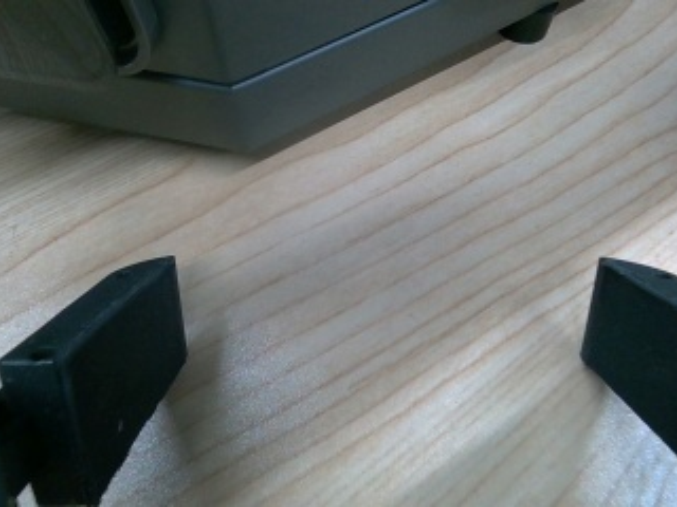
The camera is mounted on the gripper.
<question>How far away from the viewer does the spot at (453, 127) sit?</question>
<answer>10.2 cm</answer>
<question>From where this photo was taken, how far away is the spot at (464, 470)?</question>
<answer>6.6 cm</answer>
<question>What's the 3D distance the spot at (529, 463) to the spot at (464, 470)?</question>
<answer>0.9 cm</answer>
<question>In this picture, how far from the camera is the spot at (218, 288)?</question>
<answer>8.4 cm</answer>
